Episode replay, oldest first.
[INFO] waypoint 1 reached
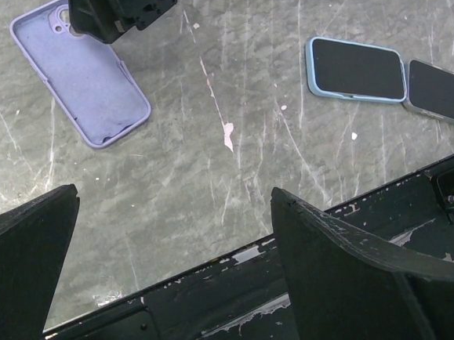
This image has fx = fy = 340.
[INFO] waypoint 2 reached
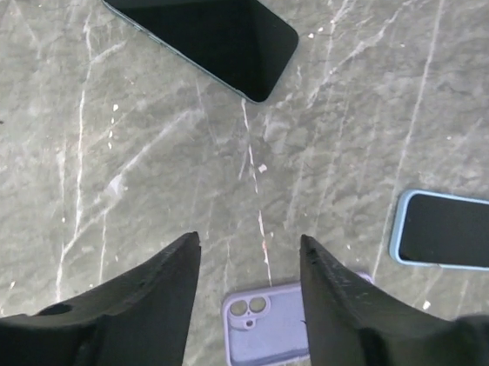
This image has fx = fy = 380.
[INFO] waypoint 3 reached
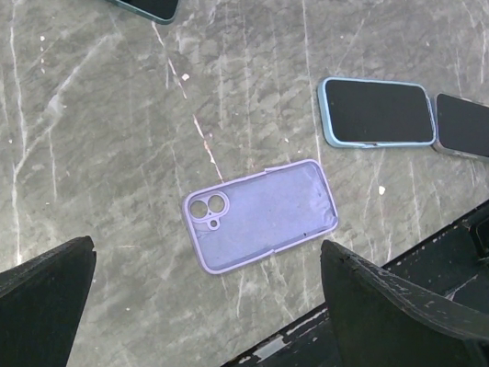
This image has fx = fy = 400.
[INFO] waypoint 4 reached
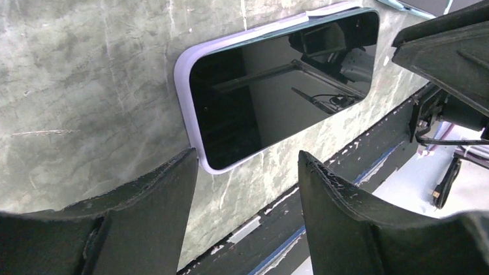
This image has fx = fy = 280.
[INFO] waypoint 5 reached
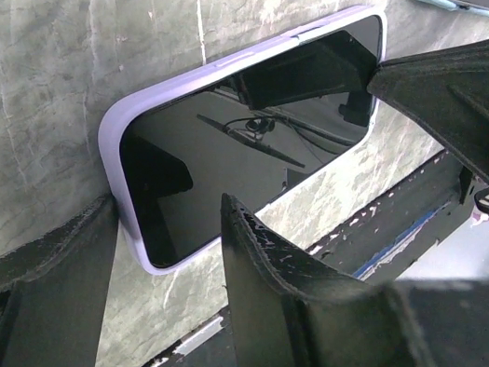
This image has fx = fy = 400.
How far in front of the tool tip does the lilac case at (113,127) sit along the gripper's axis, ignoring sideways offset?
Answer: About 7 millimeters
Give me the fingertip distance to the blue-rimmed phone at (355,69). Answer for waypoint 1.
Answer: About 388 millimeters
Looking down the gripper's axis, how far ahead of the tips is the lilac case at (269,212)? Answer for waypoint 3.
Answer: About 153 millimeters
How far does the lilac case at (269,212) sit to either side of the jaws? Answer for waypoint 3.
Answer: Right by 51 millimeters
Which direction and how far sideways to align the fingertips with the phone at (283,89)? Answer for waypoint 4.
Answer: Right by 21 millimeters
